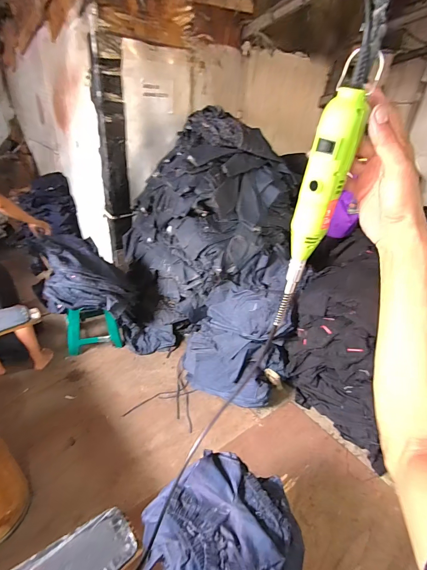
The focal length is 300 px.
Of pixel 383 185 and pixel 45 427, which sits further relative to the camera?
pixel 45 427

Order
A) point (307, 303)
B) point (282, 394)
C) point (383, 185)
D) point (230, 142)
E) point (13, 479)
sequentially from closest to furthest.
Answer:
point (383, 185) < point (13, 479) < point (307, 303) < point (282, 394) < point (230, 142)

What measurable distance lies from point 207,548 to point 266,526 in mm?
224

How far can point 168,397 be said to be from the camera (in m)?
2.072

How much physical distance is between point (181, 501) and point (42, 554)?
1.866 ft

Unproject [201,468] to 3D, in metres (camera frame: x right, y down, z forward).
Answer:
(-0.050, 0.718, 1.109)

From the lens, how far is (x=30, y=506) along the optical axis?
1359mm

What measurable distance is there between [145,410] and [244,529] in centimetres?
115.9

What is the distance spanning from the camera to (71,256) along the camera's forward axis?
6.726ft

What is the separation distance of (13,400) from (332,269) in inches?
91.64

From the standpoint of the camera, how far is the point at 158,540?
2.965 ft

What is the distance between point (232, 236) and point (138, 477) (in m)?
1.687

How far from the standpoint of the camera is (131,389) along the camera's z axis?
6.933 ft

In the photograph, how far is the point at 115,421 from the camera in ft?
6.120

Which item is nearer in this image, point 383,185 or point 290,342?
point 383,185

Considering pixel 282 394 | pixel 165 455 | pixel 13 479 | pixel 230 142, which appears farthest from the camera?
pixel 230 142

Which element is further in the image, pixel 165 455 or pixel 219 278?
pixel 219 278

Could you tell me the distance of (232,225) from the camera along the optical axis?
2350 mm

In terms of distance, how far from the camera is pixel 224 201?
7.389ft

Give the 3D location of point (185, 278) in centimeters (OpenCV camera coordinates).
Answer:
(-21.8, -3.7, 233.4)

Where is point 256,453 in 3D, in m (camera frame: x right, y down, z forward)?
(0.278, 1.113, 1.900)

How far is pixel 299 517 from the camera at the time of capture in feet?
4.817

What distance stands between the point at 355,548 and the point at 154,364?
166.0 cm
